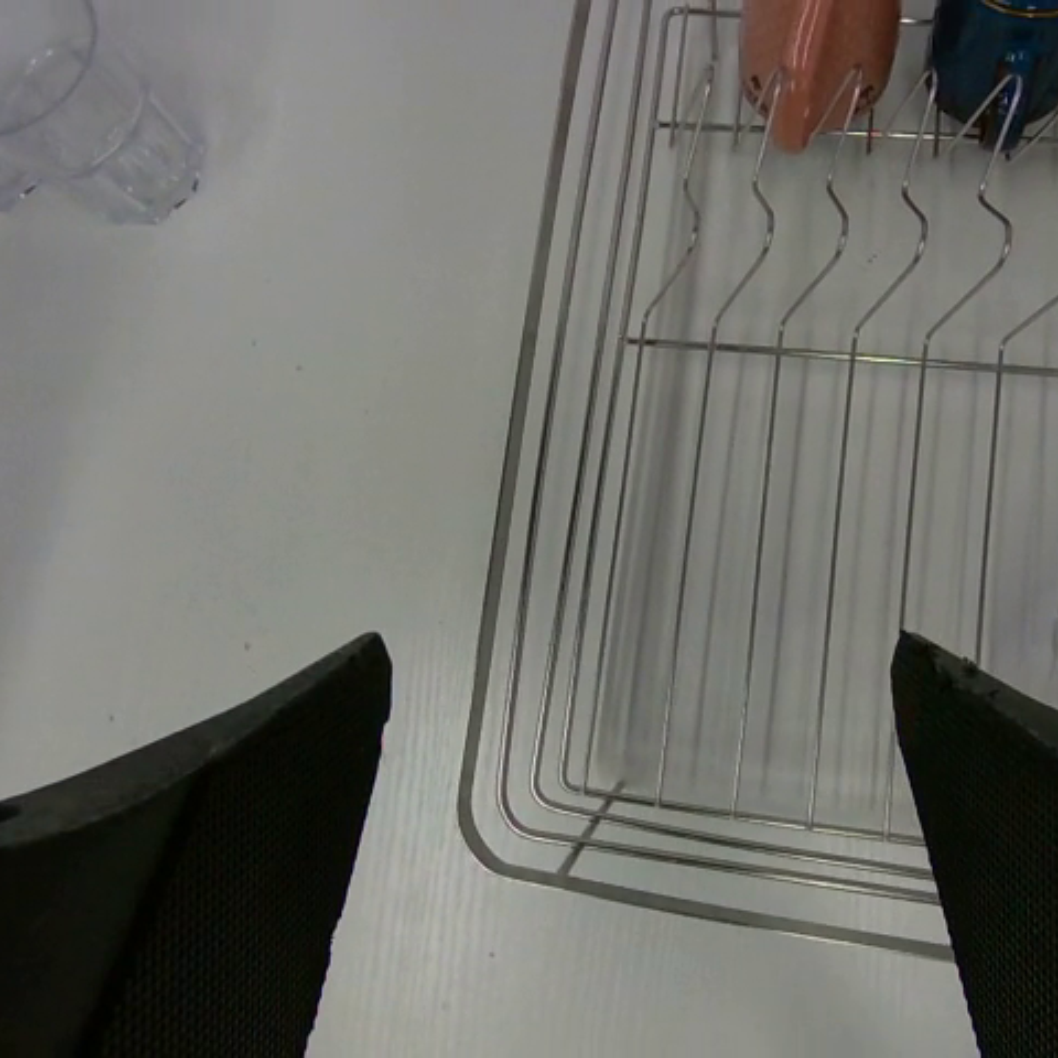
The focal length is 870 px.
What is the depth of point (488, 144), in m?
0.435
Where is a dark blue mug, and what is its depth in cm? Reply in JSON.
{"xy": [1034, 42], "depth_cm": 32.5}
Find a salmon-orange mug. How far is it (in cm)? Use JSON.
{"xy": [805, 49], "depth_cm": 33.1}
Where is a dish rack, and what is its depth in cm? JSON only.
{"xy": [887, 380], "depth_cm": 38.7}
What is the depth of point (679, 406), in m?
0.396
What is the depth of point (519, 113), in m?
0.437
